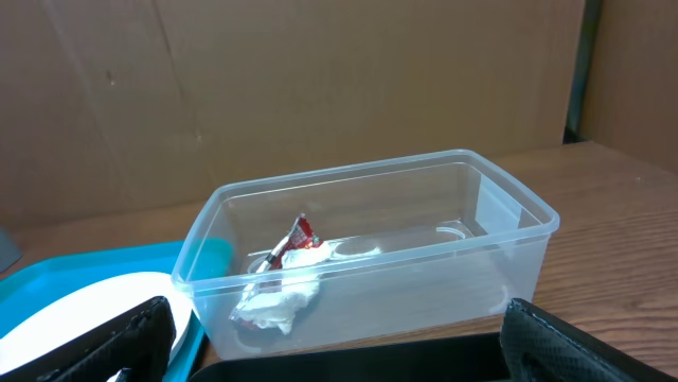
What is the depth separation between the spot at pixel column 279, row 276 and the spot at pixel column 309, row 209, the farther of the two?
17.8 centimeters
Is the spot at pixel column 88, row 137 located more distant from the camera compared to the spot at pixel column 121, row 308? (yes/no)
Yes
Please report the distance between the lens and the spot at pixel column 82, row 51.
50.3 centimeters
